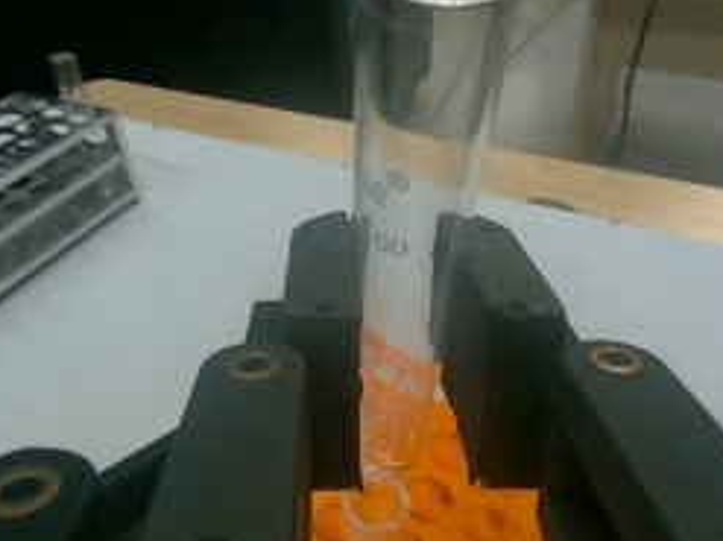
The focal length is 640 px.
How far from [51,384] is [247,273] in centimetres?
12.9

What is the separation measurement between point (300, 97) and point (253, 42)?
0.693 ft

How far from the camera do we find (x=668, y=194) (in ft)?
1.561

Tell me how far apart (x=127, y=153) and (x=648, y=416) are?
44.4 centimetres

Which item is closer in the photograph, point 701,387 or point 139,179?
point 701,387

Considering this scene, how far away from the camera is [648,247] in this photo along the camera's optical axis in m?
0.396

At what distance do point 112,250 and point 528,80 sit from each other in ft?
6.983

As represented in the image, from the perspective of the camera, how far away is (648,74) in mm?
1570

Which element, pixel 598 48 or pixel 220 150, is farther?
pixel 598 48

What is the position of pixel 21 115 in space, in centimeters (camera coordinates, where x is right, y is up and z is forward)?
(-23.4, 10.7, 43.3)

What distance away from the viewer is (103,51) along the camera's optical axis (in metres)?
1.125

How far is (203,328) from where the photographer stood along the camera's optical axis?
36.4 centimetres

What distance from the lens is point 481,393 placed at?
7.7 cm

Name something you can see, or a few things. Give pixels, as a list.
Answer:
- test tube [420,144]

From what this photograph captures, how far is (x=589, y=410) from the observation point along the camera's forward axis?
0.220 ft

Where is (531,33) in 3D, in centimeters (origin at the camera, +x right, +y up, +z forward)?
(70.8, 99.1, 267.2)

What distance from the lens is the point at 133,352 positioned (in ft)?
1.154

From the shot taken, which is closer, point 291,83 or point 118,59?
point 118,59
